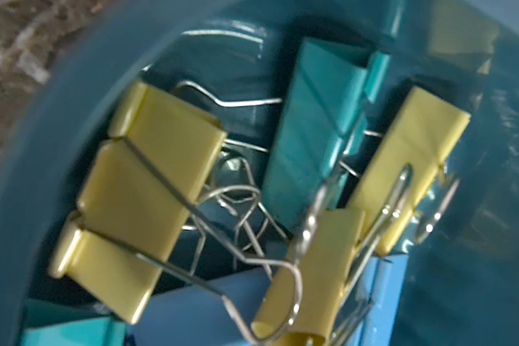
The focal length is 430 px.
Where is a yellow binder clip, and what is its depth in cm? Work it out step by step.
Pixel: (158, 155)
Opposite edges: (89, 292), (182, 100)
Size in pixels = sqrt((182 - 89)**2 + (292 - 100)**2) = 213 px
Real size ~ 5.0 cm
Distance = focal length * real size / size in pixels = 430 * 5.0 / 213 = 10.1 cm
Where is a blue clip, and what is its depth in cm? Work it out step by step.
Pixel: (337, 75)
Opposite edges: (291, 226), (347, 46)
Size in pixels = sqrt((347 - 291)**2 + (226 - 46)**2) = 189 px
Real size ~ 5.0 cm
Distance = focal length * real size / size in pixels = 430 * 5.0 / 189 = 11.4 cm
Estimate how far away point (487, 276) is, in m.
0.158
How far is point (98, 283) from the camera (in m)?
0.107
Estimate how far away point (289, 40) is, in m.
0.118
